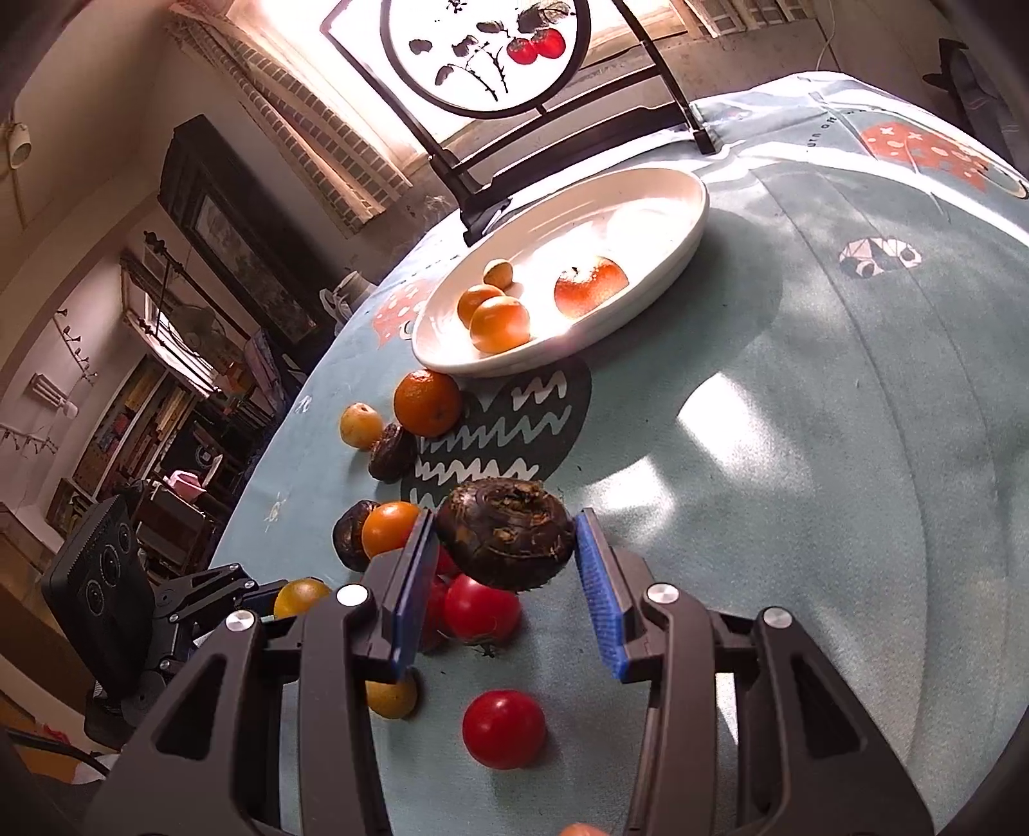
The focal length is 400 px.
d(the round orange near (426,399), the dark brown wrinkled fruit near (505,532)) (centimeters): 15
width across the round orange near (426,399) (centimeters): 5
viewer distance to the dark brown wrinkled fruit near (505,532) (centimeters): 11
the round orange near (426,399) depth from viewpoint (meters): 0.25
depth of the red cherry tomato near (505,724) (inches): 4
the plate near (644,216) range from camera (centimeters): 28
